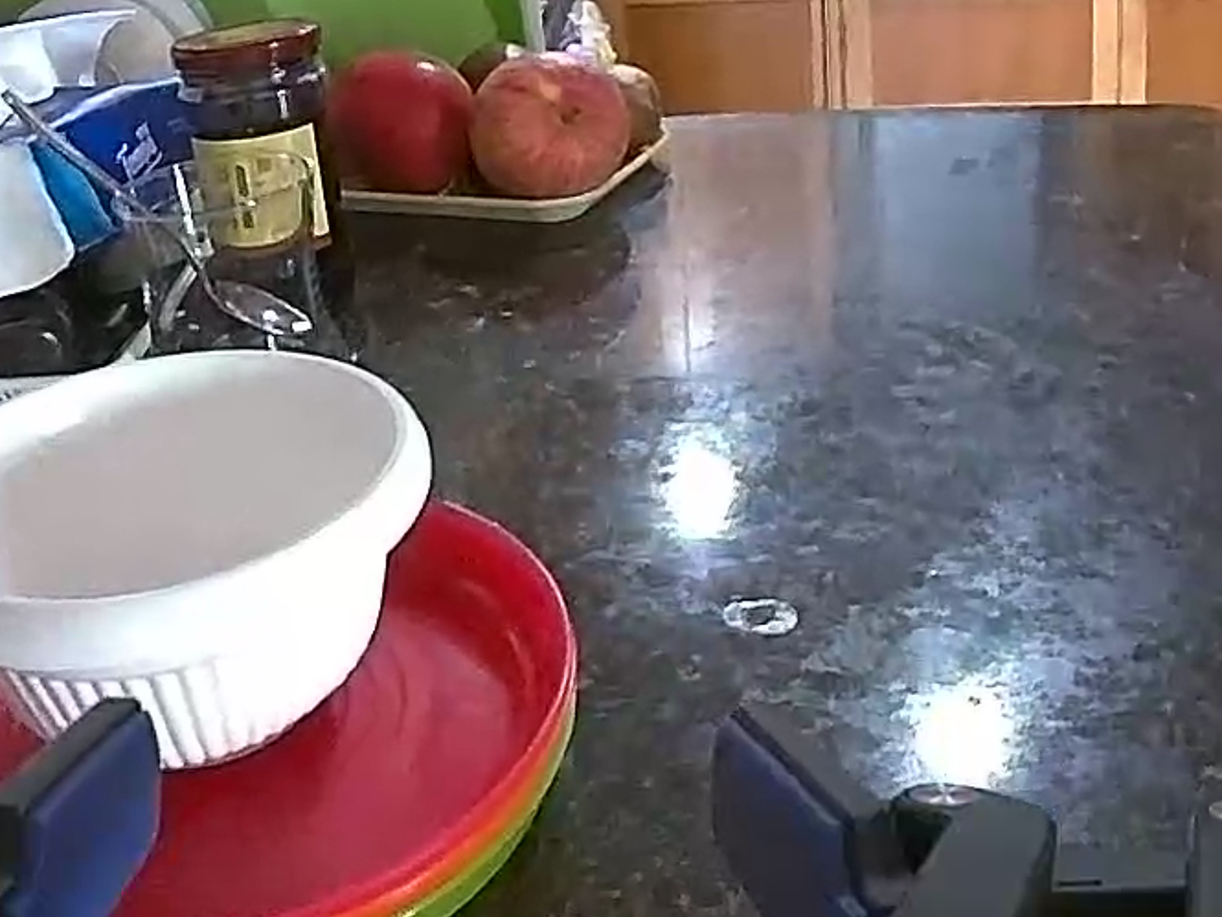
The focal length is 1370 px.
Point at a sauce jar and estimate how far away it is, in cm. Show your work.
Location: (247, 78)
Endpoints: (195, 170), (330, 151)
Apparent size = √((330 - 195)² + (170 - 151)²) = 136 px
Actual size ≈ 5.9 cm
Depth = focal length × actual size / apparent size = 1370 × 5.9 / 136 = 59.4 cm
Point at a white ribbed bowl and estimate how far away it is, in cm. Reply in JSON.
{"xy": [175, 533], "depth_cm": 34.8}
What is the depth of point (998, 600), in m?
0.363
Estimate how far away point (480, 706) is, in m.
0.327
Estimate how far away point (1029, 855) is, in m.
0.081
